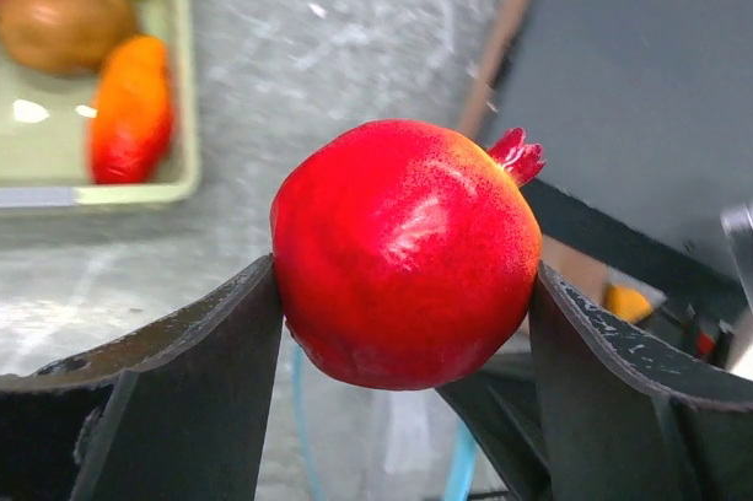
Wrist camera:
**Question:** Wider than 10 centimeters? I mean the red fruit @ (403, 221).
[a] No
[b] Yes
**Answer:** [a] No

